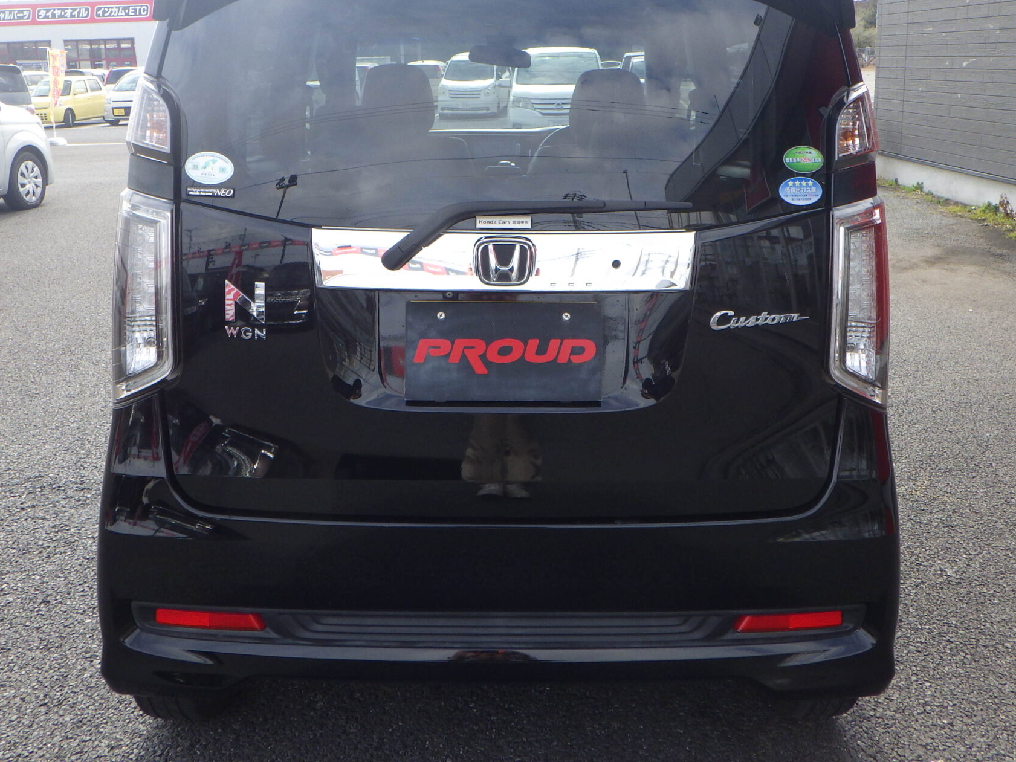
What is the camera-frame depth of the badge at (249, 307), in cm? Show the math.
Edges: (256, 282), (256, 339)
Physical size across the view ≈ 9.6 cm
Size in pixels = 339 − 282 = 57 px
Focal length ≈ 1000 px
Depth = focal length × physical size ÷ size in pixels = 1000 × 9.6 ÷ 57 = 168.4 cm
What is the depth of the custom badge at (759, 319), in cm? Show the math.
Edges: (710, 327), (808, 316)
Physical size across the view ≈ 16.6 cm
Size in pixels = √((808 − 710)² + (327 − 316)²) = 99 px
Depth = focal length × physical size ÷ size in pixels = 1000 × 16.6 ÷ 99 = 167.7 cm
